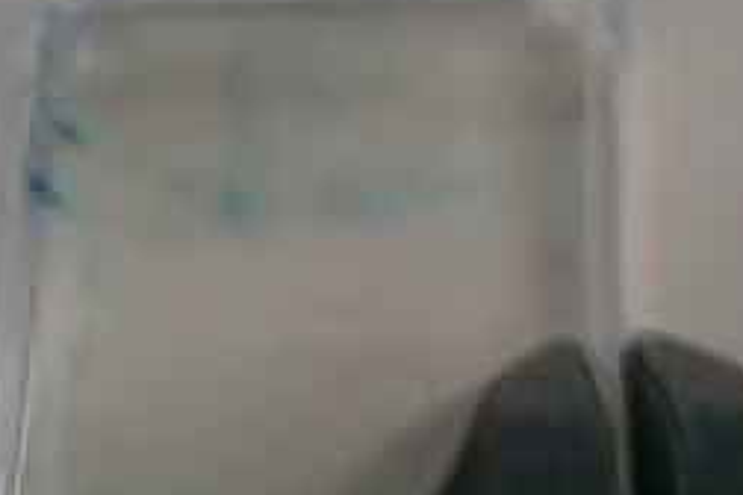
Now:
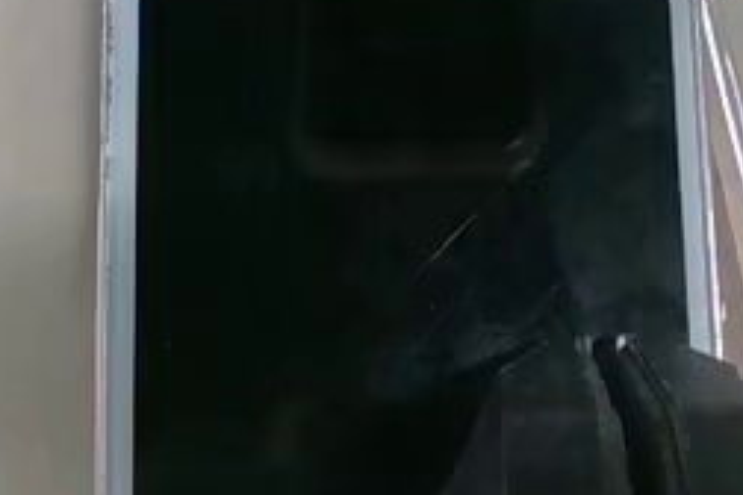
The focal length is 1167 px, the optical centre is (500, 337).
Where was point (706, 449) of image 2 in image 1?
on the gripper
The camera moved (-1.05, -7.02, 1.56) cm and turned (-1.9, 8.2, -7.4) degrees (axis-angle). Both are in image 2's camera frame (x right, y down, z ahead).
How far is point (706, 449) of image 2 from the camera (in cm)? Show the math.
In image 1: it moves with the camera, so can't triangulate
Estimated depth ≈ 7.6 cm
